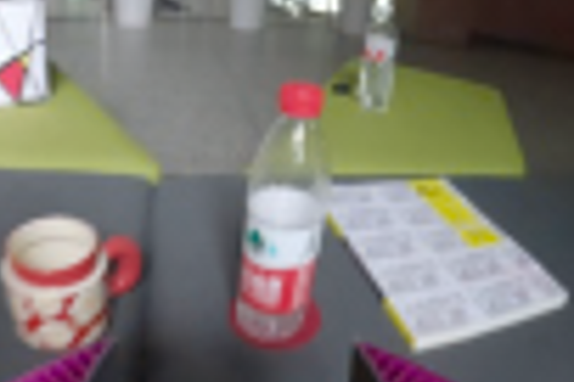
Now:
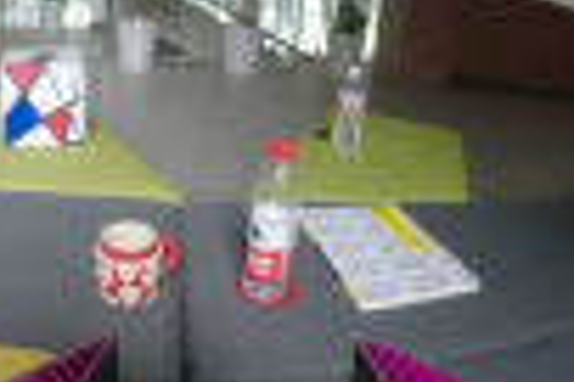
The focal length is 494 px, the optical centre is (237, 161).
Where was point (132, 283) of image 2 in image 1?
[57, 318]
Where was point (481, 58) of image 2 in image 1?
[500, 17]
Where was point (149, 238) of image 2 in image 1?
[85, 246]
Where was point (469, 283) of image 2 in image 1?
[555, 296]
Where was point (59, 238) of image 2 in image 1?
out of view
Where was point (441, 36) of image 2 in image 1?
out of view
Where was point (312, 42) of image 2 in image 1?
out of view
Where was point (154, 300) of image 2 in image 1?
[100, 338]
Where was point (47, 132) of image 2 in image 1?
out of view
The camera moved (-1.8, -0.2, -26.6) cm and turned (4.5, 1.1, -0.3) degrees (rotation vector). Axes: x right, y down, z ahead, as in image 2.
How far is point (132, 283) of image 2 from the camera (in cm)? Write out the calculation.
Same point in image 1: (57, 318)
Lens distortion: too large to triangulate
Estimated depth ≈ 62.6 cm
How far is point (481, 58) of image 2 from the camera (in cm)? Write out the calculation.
Same point in image 1: (500, 17)
Lens distortion: too large to triangulate
Estimated depth ≈ 496.3 cm
